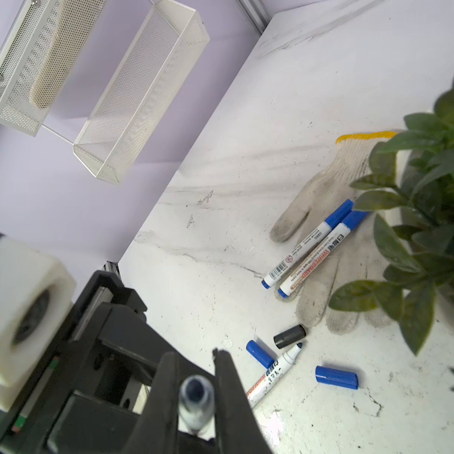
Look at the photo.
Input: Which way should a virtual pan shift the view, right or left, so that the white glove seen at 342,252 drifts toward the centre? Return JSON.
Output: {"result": "right"}
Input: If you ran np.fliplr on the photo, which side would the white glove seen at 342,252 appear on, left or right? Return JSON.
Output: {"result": "left"}
